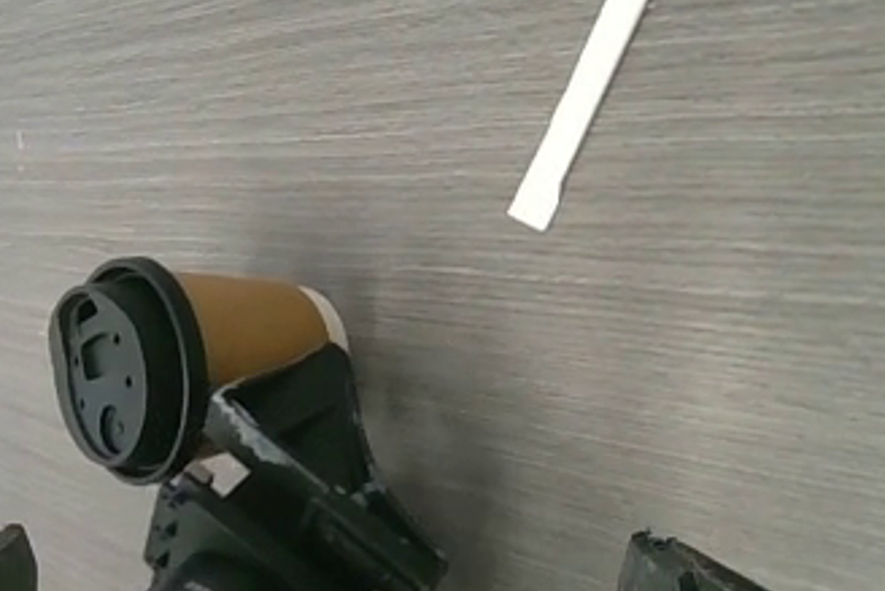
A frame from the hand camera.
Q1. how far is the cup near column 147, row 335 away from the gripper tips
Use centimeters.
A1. 23.9 cm.

